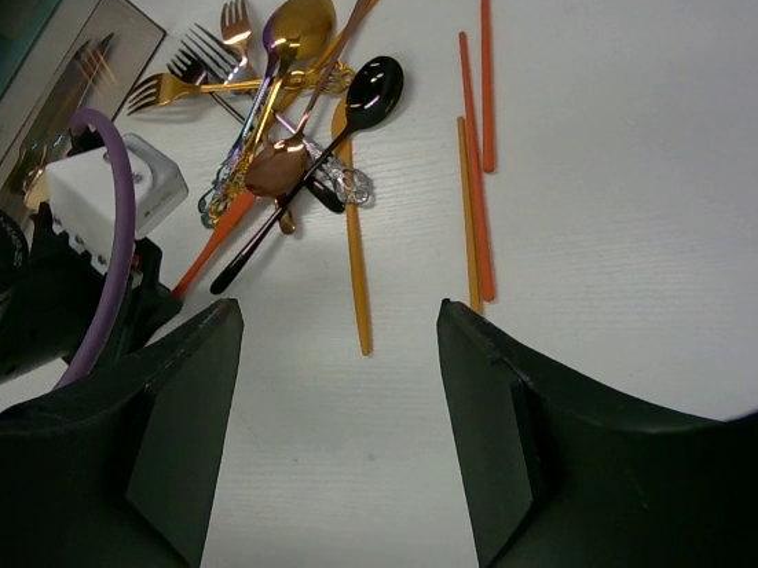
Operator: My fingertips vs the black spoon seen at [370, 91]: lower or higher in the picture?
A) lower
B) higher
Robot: A)
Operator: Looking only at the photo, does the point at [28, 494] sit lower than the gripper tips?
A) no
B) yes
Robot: B)
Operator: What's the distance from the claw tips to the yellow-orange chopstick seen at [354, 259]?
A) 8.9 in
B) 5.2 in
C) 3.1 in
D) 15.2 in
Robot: A)
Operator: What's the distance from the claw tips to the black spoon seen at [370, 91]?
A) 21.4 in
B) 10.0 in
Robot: B)
